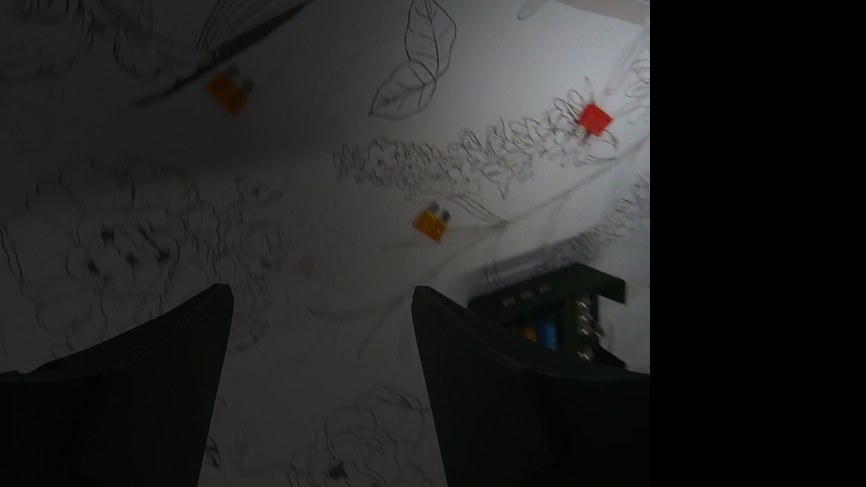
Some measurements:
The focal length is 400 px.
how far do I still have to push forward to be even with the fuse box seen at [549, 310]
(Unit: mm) 41 millimetres.
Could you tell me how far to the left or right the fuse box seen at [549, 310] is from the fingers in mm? Right 142 millimetres.
